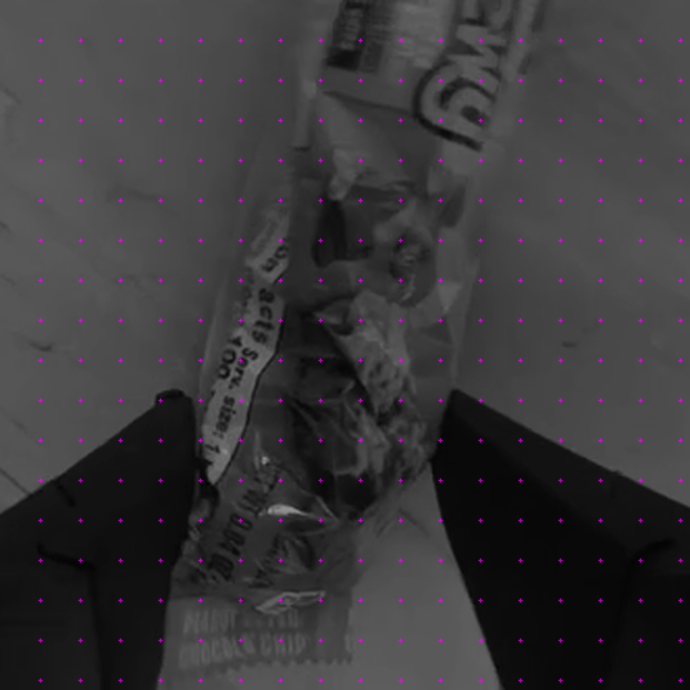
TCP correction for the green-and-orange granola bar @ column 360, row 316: right: 0.1 inches and up: 1.0 inches
